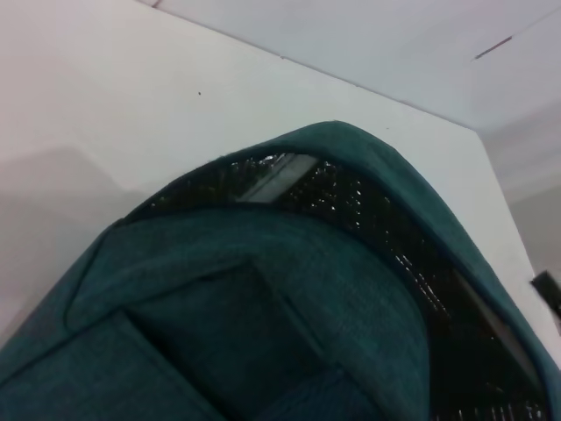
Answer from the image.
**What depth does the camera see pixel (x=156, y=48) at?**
approx. 0.395 m

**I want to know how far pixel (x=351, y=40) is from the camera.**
approx. 0.518 m

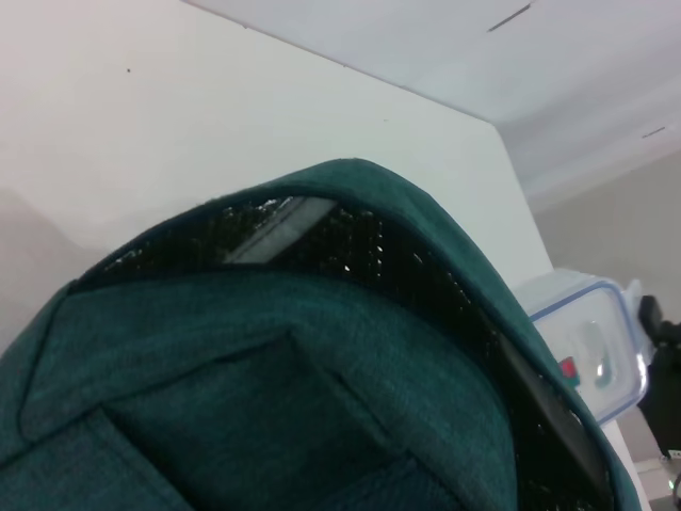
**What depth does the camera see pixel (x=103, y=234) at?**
approx. 0.324 m

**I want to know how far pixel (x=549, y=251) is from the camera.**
approx. 1.602 m

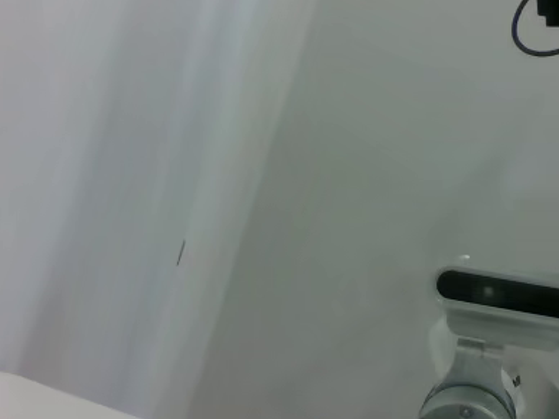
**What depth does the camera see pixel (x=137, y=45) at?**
approx. 0.997 m

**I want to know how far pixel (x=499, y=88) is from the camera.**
approx. 1.668 m

